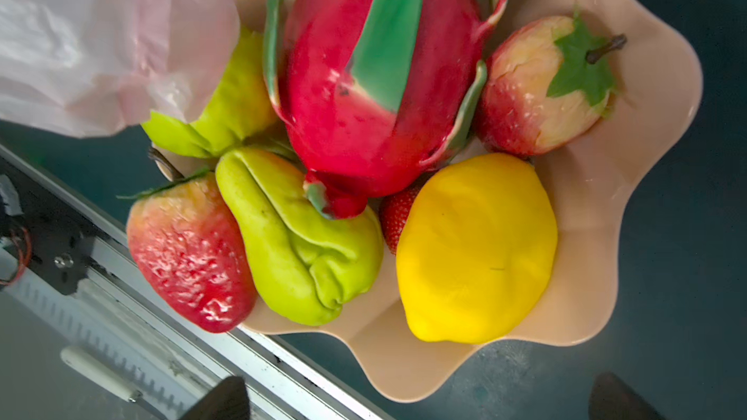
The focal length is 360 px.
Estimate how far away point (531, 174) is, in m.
0.156
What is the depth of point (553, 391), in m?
0.229
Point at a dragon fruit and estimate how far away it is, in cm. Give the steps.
Position in the image: (375, 91)
Edge pixels: (265, 52), (482, 52)
Size in the image = 482 - 265 = 217 px
True size: about 8.7 cm
Depth = focal length * true size / size in the image = 360 * 8.7 / 217 = 14.4 cm
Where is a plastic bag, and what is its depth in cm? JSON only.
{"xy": [68, 23], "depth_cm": 8.5}
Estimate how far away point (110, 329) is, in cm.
32.2
